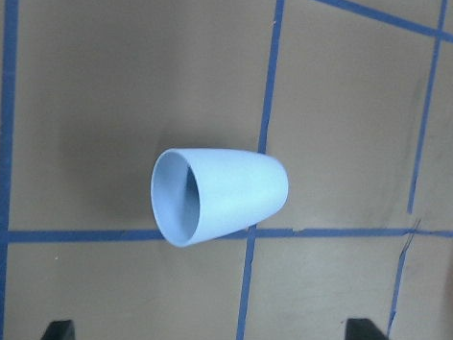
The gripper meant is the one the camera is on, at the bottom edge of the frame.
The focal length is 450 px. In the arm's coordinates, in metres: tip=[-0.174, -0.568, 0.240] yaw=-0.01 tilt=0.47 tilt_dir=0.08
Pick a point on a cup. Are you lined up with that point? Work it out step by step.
Cup: at (210, 192)
Going straight down, the gripper lands at: (68, 224)
Gap right in the picture: about 0.093 m
Gap up in the picture: about 0.028 m
Picture right, in the arm's axes = (cos(yaw), sin(yaw)) = (cos(-0.01), sin(-0.01)) = (1.000, -0.010)
Picture up, in the arm's axes = (-sin(yaw), cos(yaw)) = (0.010, 1.000)
Move = gap right * picture right + gap up * picture up = 0.093 * (1.000, -0.010) + 0.028 * (0.010, 1.000) = (0.093, 0.027) m
Goal = tip + move = (-0.174, -0.568) + (0.093, 0.027) = (-0.081, -0.541) m
Distance to move = sqrt(0.093^2 + 0.027^2) = 0.097 m
Lined up (within 0.02 m)? 0.097 >= 0.02, so no
